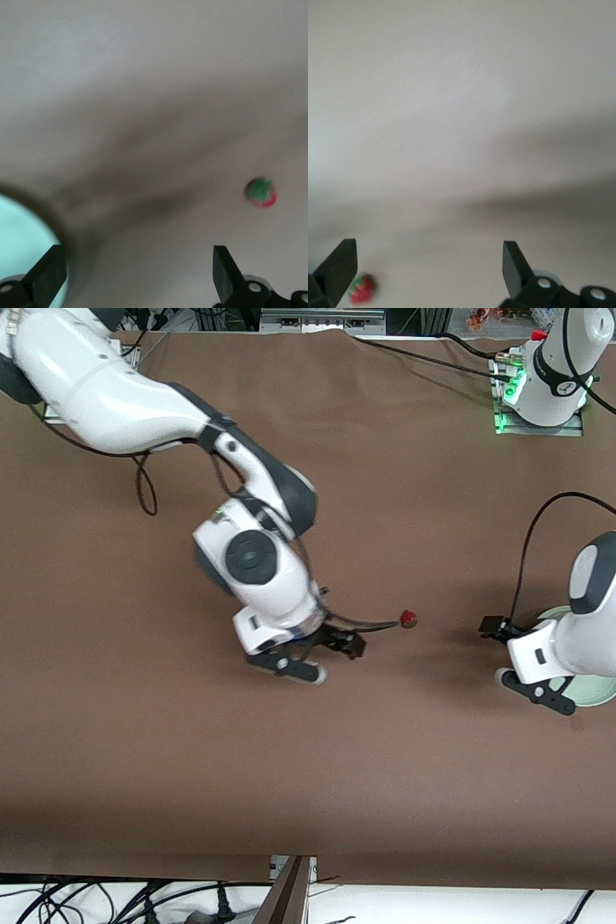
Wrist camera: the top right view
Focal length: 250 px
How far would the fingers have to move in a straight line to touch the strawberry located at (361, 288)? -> Looks like 22.9 centimetres.
